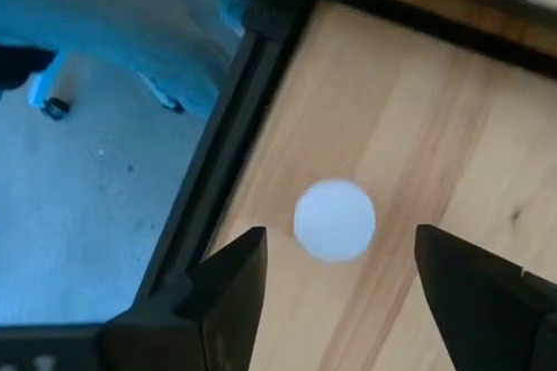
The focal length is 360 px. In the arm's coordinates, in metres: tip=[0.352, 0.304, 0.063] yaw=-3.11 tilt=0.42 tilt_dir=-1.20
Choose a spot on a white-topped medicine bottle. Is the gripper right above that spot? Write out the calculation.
White-topped medicine bottle: pixel (335, 218)
Going straight down, the gripper lands at: (350, 239)
Gap right in the image ≈ -0.005 m
Gap up in the image ≈ 0.006 m
Image right, in the arm's axes = (cos(yaw), sin(yaw)) = (cos(-3.11), sin(-3.11)) = (-1.000, -0.032)
Image up, in the arm's axes = (-sin(yaw), cos(yaw)) = (0.032, -1.000)
Move = gap right × image right + gap up × image up = -0.005 × (-1.000, -0.032) + 0.006 × (0.032, -1.000) = (0.005, -0.006) m
Target = tip + move = (0.352, 0.304) + (0.005, -0.006) = (0.357, 0.298) m
Distance to move = √(0.005² + (-0.006)²) = 0.008 m
Lined up (within 0.02 m)? 0.008 < 0.02, so yes
